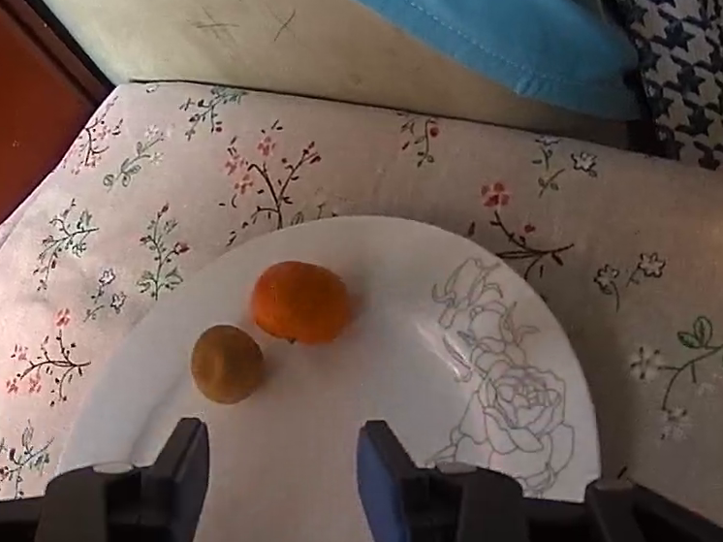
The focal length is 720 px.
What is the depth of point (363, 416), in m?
0.231
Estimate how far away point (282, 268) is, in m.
0.249
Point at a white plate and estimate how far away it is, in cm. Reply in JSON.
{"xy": [455, 352], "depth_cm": 22.0}
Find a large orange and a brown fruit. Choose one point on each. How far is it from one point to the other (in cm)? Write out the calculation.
Large orange: pixel (298, 300), depth ≈ 24.3 cm
Brown fruit: pixel (224, 361), depth ≈ 25.0 cm
Difference across the image ≈ 3.4 cm
Depth difference = 25.0 − 24.3 = 0.7 cm
Straight-line distance = √(difference across the image² + depth difference²) = √(3.4² + 0.7²) = 3.5 cm
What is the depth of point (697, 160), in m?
0.293
